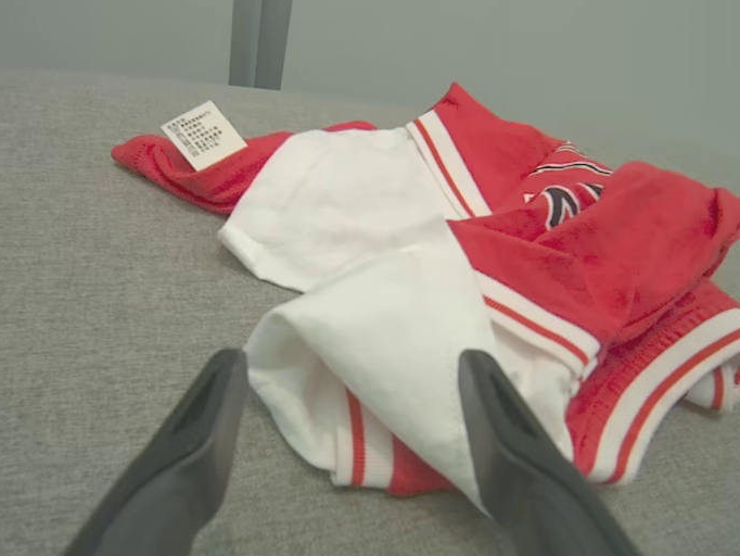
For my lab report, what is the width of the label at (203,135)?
approximately 2.4 centimetres
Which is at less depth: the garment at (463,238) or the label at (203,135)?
the garment
